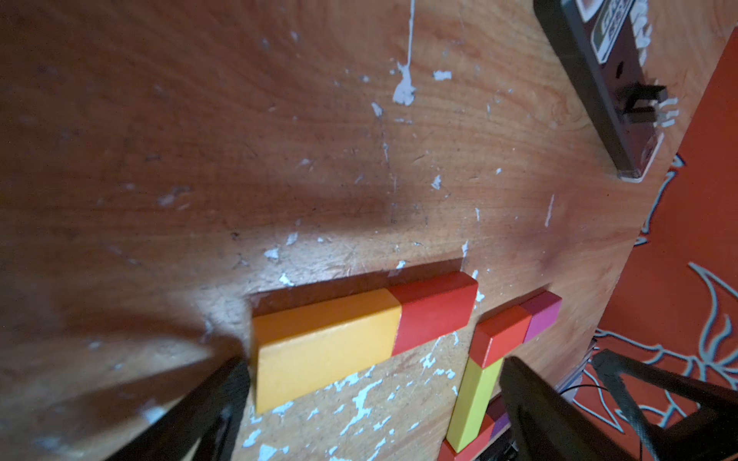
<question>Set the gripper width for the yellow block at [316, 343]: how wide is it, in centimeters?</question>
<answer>around 3.1 cm</answer>
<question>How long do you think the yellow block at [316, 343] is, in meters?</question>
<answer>around 0.061 m</answer>
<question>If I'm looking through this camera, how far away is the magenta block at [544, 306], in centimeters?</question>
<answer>around 23.7 cm</answer>
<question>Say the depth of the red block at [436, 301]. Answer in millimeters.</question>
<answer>around 132 mm</answer>
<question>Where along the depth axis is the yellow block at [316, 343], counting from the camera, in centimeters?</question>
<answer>around 9.5 cm</answer>
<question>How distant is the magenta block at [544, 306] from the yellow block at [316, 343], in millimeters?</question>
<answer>around 230 mm</answer>
